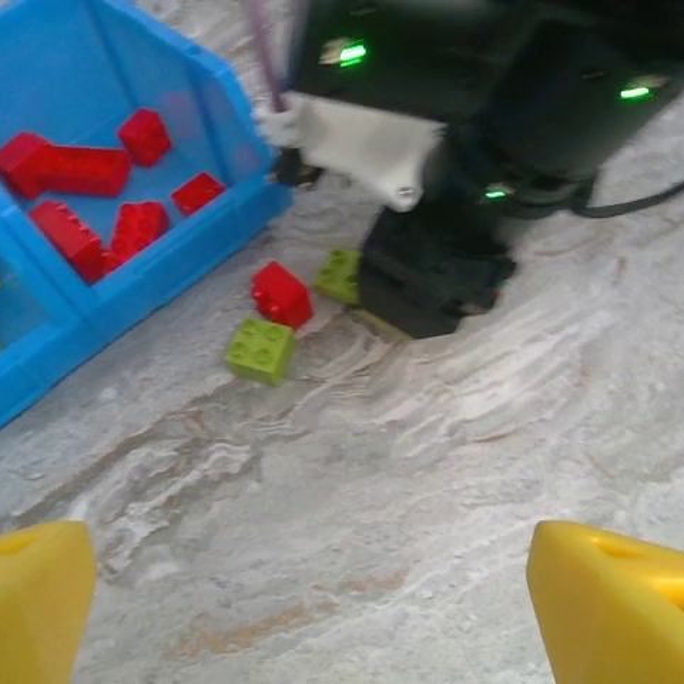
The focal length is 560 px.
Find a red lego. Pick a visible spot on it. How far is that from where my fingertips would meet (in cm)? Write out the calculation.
Where the fingertips would meet: at (309, 553), depth: about 9.3 cm
Red lego: at (281, 295), depth: about 33.0 cm
Forward = object depth - fingertip depth = 33.0 - 9.3 = 23.7 cm
Right of the fingertips: about -1.3 cm
Down from the fingertips: about -6.3 cm
Straight-line distance = sqrt(forward^2 + right^2 + down^2) = sqrt(23.7^2 + (-1.3)^2 + (-6.3)^2) = 24.6 cm
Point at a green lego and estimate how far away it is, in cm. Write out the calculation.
Location: (261, 349)
Edge pixels: (233, 341), (290, 360)
Apparent size = sqrt((290 - 233)^2 + (360 - 341)^2) = 60 px
True size: about 3.5 cm
Depth = focal length * true size / apparent size = 560 * 3.5 / 60 = 32.7 cm
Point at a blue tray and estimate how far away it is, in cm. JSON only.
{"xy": [59, 70], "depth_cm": 43.8}
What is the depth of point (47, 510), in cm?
31.6
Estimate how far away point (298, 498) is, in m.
0.299
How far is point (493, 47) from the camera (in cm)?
15.6
